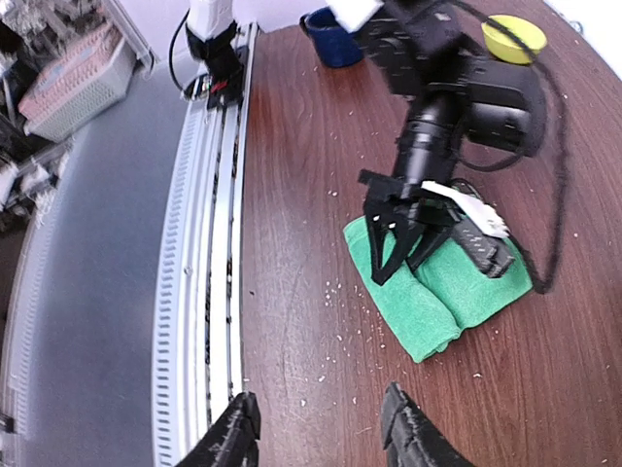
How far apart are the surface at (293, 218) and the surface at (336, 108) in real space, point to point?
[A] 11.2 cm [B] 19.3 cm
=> B
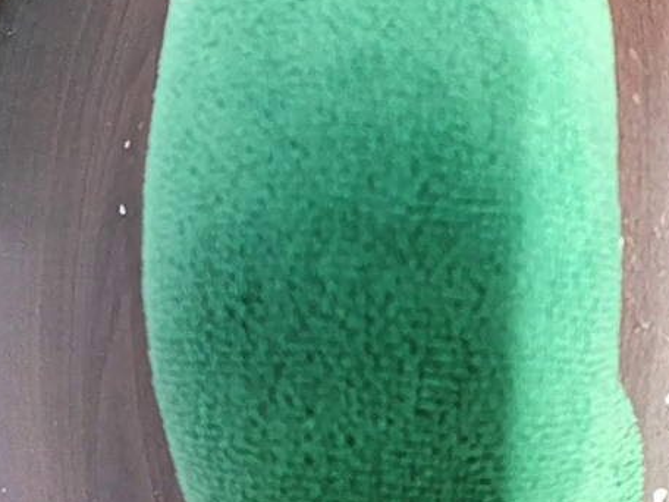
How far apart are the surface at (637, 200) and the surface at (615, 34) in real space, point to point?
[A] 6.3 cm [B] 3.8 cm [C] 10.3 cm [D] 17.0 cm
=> B
